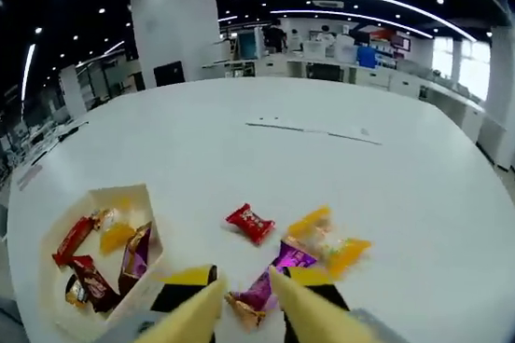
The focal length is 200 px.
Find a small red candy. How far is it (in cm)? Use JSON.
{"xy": [257, 228], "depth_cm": 18.5}
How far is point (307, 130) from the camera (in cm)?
36.0
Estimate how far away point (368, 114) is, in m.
0.430
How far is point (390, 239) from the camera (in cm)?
16.2
